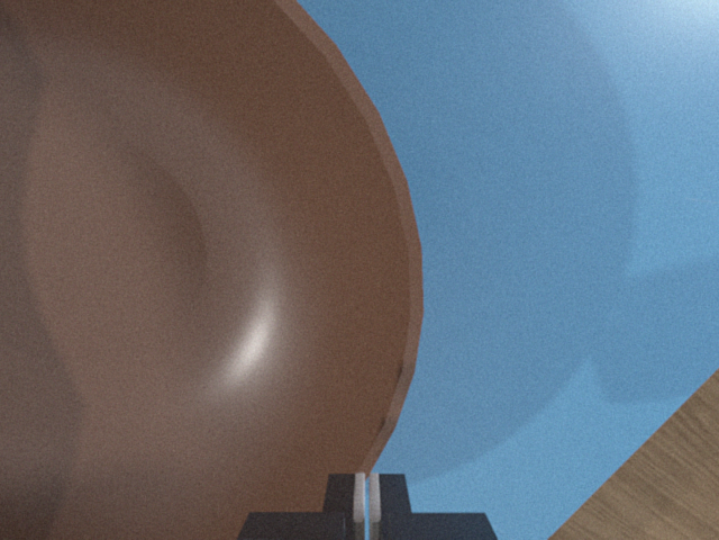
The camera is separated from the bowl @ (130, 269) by 17.0 cm.
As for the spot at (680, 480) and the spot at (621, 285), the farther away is the spot at (680, 480).
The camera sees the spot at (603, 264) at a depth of 19.7 cm.
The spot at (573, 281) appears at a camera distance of 19.7 cm.
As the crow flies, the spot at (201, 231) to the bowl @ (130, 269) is 2.3 cm.
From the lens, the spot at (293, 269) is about 16.7 cm away.
